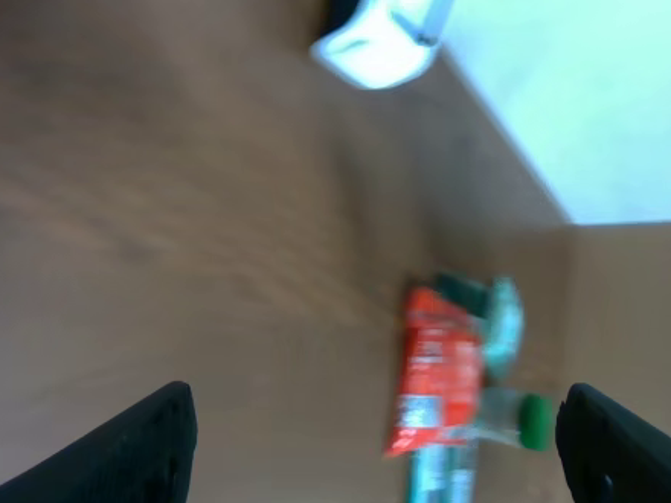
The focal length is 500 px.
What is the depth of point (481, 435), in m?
0.630
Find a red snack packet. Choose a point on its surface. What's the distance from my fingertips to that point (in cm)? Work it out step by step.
Where the fingertips would meet: at (367, 411), depth: about 9.5 cm
Red snack packet: at (441, 365), depth: about 49.7 cm
Ahead = object depth - fingertip depth = 49.7 - 9.5 = 40.2 cm
Right of the fingertips: about 7.0 cm
Down from the fingertips: about 9.6 cm
Total distance = sqrt(ahead^2 + right^2 + down^2) = sqrt(40.2^2 + 7.0^2 + 9.6^2) = 41.9 cm
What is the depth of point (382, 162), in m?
0.488
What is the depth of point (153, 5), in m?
0.293
